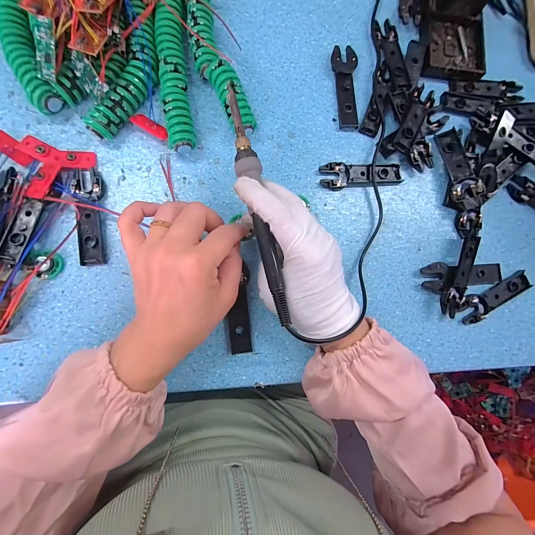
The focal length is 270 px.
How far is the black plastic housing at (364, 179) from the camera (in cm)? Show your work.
Endpoints: (320, 179), (400, 171)
Real span ~ 8.7 cm
Apparent span = sqrt((400 - 320)**2 + (179 - 171)**2) = 80 px
Distance from the camera = focal length * real span / apparent span = 270 * 8.7 / 80 = 29.4 cm
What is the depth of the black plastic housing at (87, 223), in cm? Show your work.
Endpoints: (88, 171), (94, 265)
Real span ~ 8.9 cm
Apparent span = sqrt((94 - 88)**2 + (265 - 171)**2) = 94 px
Distance from the camera = focal length * real span / apparent span = 270 * 8.9 / 94 = 25.6 cm
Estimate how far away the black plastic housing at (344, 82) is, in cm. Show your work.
Endpoints: (347, 46), (347, 130)
Real span ~ 9.4 cm
Apparent span = 130 - 46 = 84 px
Distance from the camera = focal length * real span / apparent span = 270 * 9.4 / 84 = 30.2 cm
